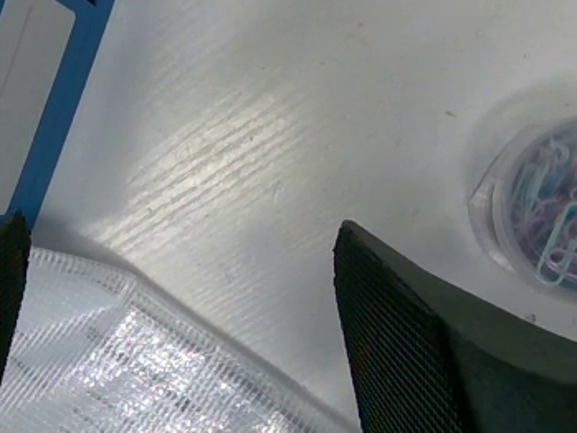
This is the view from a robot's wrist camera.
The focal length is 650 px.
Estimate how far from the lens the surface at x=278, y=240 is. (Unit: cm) 27.1 centimetres
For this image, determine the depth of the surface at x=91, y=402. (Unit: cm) 27.7 centimetres
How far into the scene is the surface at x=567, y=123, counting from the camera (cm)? 21.1 centimetres
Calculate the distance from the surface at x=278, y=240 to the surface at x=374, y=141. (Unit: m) 0.056 metres
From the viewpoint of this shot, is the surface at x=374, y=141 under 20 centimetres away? nope
